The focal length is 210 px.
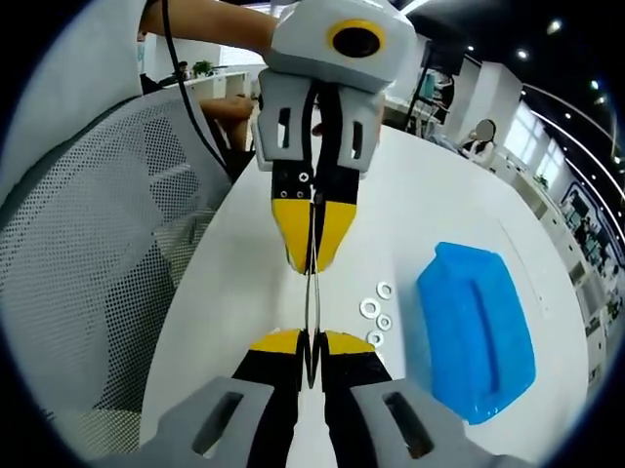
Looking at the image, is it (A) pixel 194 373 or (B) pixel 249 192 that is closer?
(A) pixel 194 373

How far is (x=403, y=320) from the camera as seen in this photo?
16.8 centimetres

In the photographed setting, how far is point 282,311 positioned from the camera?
15.9 cm

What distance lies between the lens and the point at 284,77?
9.4 cm

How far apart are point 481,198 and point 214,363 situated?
25.12 inches

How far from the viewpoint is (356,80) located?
96mm

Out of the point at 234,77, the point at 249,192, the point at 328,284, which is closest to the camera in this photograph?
the point at 328,284

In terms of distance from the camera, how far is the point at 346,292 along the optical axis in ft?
0.594

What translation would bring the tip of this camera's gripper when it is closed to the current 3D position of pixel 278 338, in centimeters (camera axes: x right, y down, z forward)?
(-2.2, -1.2, -3.3)

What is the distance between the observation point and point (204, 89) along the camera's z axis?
2.219 m

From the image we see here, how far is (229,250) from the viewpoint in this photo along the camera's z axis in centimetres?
18.9

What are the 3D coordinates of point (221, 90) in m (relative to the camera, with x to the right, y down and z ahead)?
(-1.510, -2.402, 2.438)

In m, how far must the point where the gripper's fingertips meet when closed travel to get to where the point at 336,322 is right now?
0.037

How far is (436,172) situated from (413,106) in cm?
162.6

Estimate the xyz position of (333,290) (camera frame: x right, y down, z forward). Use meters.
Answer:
(0.017, 0.046, 0.180)

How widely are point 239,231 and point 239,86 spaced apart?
4.128 m

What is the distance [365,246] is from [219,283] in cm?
15.5

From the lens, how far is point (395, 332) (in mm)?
159

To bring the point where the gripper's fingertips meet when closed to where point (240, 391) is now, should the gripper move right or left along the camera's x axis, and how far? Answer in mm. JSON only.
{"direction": "left", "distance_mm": 28}

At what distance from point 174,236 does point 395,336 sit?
25.1 cm

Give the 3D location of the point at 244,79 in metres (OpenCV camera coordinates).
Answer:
(-1.297, -2.949, 2.811)

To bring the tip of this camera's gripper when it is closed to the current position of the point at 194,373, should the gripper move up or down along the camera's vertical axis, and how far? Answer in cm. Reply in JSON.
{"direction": "down", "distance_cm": 3.7}

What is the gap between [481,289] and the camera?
195mm

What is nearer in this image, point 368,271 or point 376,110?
point 376,110

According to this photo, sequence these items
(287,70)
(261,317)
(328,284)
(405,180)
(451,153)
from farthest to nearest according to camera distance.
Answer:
(451,153)
(405,180)
(328,284)
(261,317)
(287,70)

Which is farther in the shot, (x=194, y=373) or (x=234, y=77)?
(x=234, y=77)

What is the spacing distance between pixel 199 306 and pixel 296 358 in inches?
4.32
